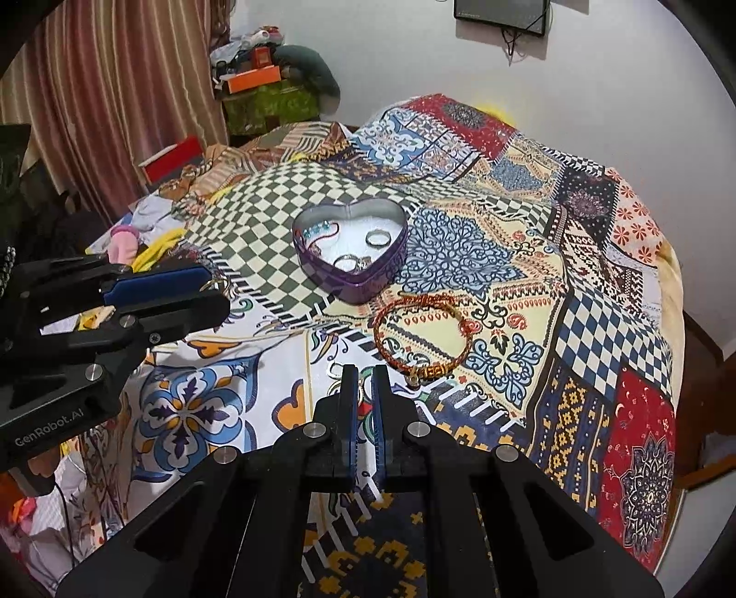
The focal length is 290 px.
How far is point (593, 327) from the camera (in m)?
0.18
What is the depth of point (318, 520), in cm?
9.9
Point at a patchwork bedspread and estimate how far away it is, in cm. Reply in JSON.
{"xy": [563, 273], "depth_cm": 21.0}
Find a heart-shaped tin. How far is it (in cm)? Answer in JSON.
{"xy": [359, 287], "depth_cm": 21.0}
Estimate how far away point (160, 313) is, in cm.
9.6
